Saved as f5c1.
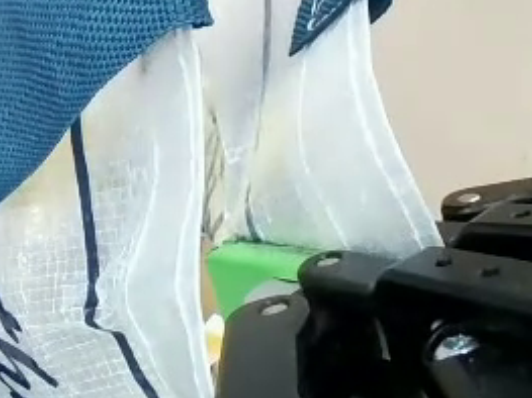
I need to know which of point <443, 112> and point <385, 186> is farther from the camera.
Point <443, 112>.
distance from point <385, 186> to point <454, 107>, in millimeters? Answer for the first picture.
372 millimeters.
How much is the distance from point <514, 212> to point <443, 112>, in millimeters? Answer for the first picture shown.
367 millimeters.
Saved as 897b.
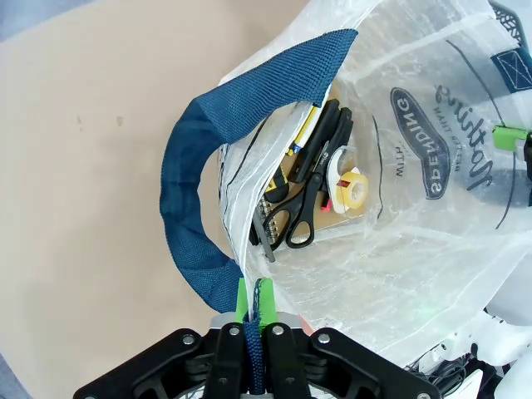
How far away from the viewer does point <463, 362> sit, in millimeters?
770 millimeters.
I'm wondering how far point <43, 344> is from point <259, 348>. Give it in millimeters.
456 millimeters.
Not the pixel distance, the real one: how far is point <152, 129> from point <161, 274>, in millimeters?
192 millimeters.
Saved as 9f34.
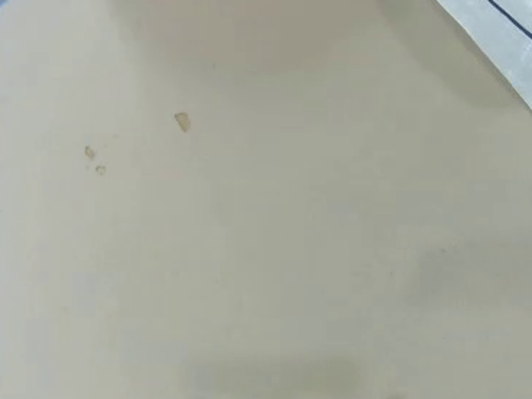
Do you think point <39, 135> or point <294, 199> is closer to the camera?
Point <294, 199>.
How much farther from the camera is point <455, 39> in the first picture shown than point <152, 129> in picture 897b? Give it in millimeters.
125 millimeters.
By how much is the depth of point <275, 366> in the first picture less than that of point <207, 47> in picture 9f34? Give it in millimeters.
212 millimeters.
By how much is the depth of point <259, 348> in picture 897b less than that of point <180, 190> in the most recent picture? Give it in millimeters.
180 millimeters.
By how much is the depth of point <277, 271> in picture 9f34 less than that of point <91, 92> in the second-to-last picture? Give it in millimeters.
62 millimeters.
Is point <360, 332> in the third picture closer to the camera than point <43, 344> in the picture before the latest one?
Yes.
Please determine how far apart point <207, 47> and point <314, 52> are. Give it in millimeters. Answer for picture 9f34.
64 millimeters.
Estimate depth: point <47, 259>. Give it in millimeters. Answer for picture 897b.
334 millimeters.
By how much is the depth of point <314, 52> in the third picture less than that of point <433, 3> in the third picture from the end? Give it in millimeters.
186 millimeters.
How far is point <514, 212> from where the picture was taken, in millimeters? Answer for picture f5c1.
111 millimeters.
